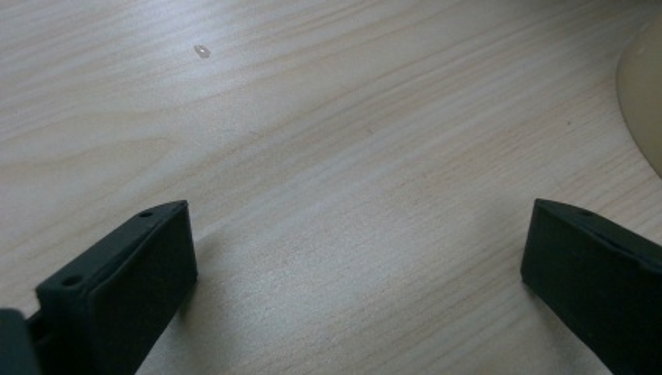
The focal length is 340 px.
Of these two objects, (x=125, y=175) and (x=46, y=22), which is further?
(x=46, y=22)

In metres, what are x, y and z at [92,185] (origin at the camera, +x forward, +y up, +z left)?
(0.139, 0.001, 0.098)

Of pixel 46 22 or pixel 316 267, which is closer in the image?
pixel 316 267

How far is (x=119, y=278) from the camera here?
0.208 ft

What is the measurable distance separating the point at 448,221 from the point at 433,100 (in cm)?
6.0

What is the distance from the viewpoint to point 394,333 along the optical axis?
0.117 meters

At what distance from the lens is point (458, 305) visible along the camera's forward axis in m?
0.122

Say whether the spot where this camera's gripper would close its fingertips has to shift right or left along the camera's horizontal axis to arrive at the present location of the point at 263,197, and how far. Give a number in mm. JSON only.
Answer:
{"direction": "left", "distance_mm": 37}

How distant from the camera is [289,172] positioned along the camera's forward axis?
0.142 metres

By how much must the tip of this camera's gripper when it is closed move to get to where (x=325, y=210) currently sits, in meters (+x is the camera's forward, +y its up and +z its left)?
(0.022, -0.001, 0.012)

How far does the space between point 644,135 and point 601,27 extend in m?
0.076

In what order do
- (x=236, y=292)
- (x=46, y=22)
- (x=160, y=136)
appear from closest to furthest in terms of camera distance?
(x=236, y=292) → (x=160, y=136) → (x=46, y=22)

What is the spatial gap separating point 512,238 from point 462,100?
67 millimetres

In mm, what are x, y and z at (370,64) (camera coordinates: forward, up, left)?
(168, 61, -20)

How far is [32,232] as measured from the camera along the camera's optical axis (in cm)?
13.0

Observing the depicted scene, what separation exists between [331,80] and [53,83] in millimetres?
132

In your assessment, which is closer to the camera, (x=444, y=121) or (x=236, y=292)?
(x=236, y=292)

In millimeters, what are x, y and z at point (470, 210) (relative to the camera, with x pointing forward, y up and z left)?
(137, -9, -56)

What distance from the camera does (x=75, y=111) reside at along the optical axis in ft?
0.503

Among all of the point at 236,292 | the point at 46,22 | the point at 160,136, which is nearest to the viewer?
the point at 236,292

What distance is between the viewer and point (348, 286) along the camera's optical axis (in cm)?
12.4

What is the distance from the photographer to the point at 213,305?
118 mm

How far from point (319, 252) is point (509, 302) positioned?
0.236 ft

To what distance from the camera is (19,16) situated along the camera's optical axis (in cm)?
17.7

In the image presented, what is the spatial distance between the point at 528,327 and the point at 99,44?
230mm

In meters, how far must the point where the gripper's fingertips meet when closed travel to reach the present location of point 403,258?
0.030

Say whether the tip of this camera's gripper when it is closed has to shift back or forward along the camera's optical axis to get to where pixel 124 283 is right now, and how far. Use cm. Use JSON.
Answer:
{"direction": "back", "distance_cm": 4.9}
